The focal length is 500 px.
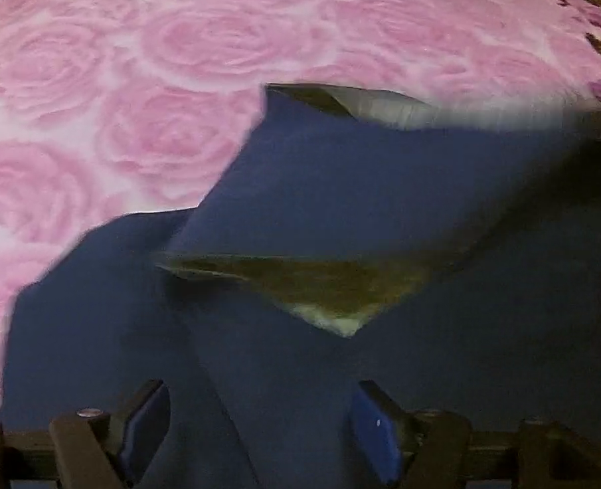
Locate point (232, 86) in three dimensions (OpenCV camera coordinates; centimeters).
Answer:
(-5.1, -12.3, 36.6)

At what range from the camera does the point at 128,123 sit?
0.334m

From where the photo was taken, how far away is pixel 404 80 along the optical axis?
398mm

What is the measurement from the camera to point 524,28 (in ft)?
1.603

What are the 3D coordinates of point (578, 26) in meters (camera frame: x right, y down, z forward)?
(0.366, -0.287, 0.525)

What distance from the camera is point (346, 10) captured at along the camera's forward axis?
443 mm

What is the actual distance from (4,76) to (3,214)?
148mm

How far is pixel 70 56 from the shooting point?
1.202ft

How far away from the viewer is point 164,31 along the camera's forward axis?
395 mm

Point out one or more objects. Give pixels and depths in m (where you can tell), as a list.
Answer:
- pink rose bedspread (6, 111): 0.327 m
- crumpled navy garment (404, 258)

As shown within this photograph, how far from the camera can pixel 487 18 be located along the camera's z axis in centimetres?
48.2

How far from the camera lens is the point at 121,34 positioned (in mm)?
387

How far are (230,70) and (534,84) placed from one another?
0.954 ft

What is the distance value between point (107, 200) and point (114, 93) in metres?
0.103
